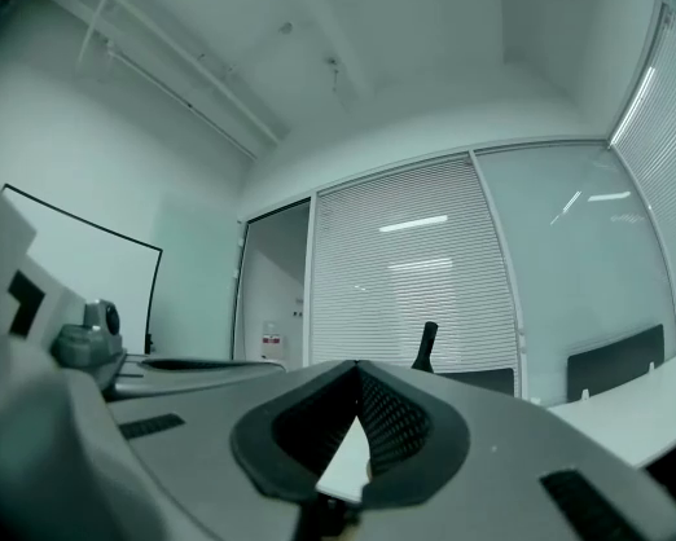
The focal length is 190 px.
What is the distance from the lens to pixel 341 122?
67.77 inches

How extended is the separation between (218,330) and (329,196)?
154.8 centimetres

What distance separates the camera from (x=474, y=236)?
3.041 ft

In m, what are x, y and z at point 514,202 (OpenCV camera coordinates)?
(1.009, -0.401, 0.827)

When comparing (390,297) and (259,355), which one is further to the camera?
(259,355)

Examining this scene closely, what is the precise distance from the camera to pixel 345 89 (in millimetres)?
1624

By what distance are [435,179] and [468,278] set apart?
0.70 metres

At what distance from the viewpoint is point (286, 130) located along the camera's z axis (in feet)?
7.07

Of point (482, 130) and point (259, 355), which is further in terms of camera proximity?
point (259, 355)

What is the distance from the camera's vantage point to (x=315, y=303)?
1.33 m

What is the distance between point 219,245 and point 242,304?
70.6cm

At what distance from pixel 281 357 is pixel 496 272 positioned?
2282 millimetres

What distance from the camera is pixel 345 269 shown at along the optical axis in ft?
4.21

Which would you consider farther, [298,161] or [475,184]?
[298,161]

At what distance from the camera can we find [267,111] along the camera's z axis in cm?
192.4

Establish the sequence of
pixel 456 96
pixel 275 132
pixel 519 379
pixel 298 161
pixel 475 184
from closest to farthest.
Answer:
1. pixel 519 379
2. pixel 475 184
3. pixel 456 96
4. pixel 298 161
5. pixel 275 132

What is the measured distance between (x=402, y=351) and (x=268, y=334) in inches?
69.41

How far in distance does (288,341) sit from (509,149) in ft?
9.62

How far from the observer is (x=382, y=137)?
4.608 ft

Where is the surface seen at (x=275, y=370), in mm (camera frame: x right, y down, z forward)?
(-41, 63, 115)

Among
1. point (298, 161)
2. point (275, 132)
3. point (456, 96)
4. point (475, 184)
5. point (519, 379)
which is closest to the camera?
point (519, 379)

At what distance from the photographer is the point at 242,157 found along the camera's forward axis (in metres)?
2.22

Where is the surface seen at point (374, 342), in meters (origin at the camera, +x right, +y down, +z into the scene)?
(0.205, 0.413, 1.064)
